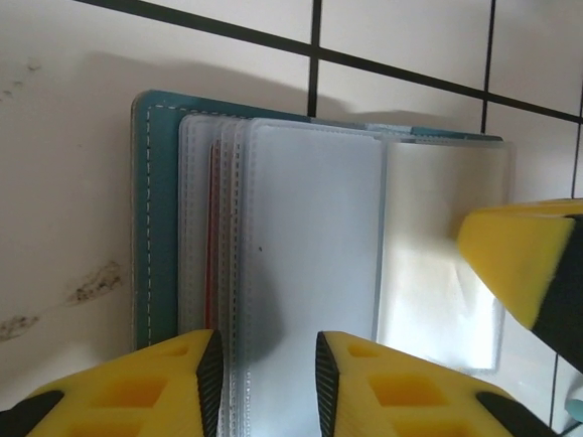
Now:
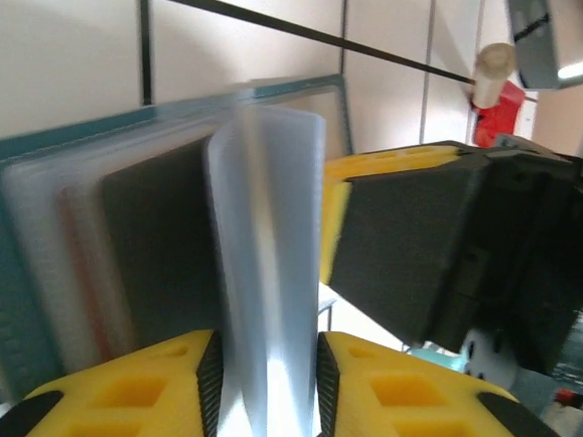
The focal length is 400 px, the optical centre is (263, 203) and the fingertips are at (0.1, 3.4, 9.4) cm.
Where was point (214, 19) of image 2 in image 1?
[367, 76]
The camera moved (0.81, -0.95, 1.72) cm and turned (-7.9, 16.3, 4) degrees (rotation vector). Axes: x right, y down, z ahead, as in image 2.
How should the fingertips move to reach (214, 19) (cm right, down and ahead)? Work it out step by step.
Match in image 1: (367, 76)
Lens distortion: small
With the camera's turn undone = (367, 76) rotated by (7.9, -16.3, -4) degrees = (242, 13)
Parallax in x = 242 − 214 = 28 px
Pixels from centre = 242 − 263 = -21 px
Depth = (focal length × move right − pixels from centre × move ahead) / parallax = (400 × 0.81 − (-21) × 1.72) / 28 = (324 − (-36.12)) / 28 = 360.12 / 28 = 12.9 cm
Right of the camera = (x − centre x) × depth / focal length = (214 − 263) × 12.9 / 400 = -1.6 cm
Down from the camera = (y − centre y) × depth / focal length = (19 − 203) × 12.9 / 400 = -5.9 cm
From the fingertips = (right, down, depth) − fingertips = (-1.6, -5.9, 12.9) − (0.1, 3.4, 9.4) = (-1.7, -9.3, 3.5) cm
Would the fingertips close on that exact spot? no
